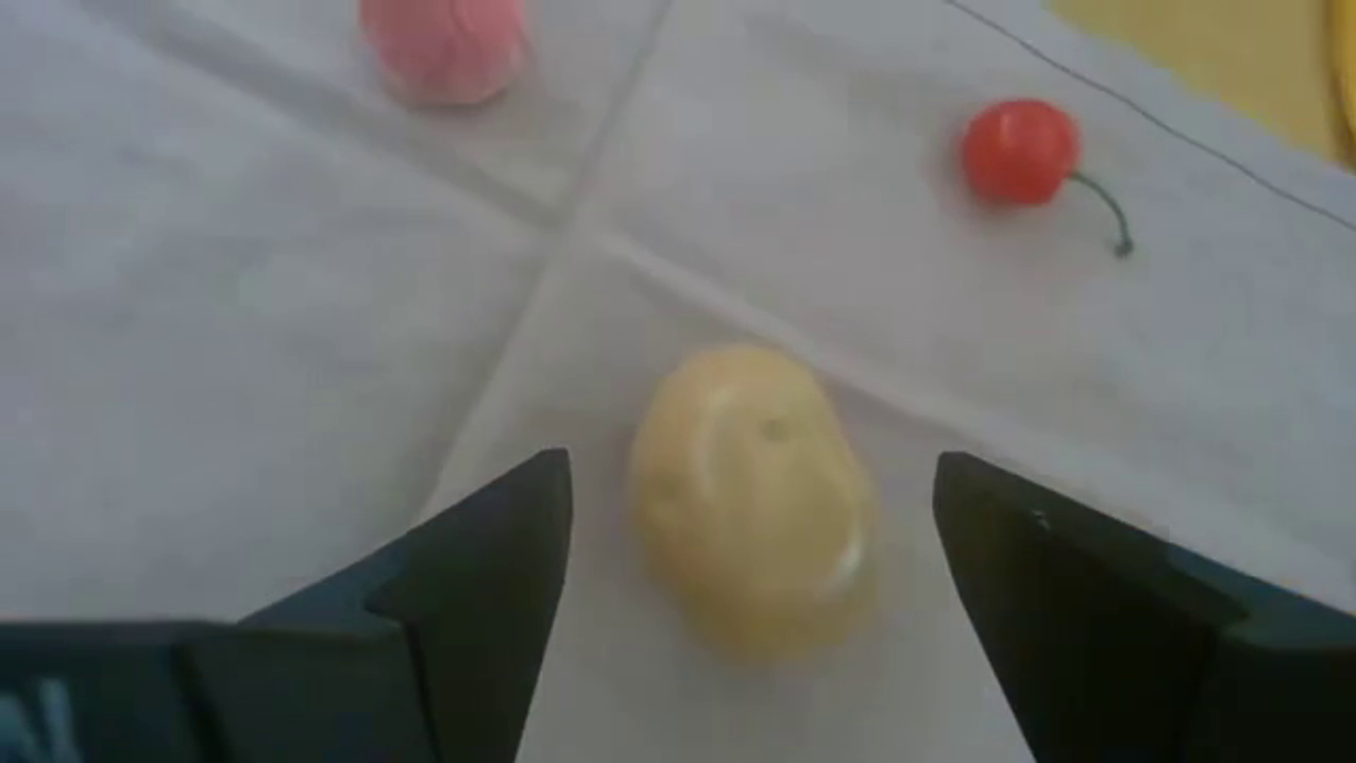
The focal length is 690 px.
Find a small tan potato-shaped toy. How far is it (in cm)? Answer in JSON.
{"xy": [751, 484], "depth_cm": 11.6}
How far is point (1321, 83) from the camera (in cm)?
19.6
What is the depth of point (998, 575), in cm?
8.8
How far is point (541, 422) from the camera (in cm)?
13.6
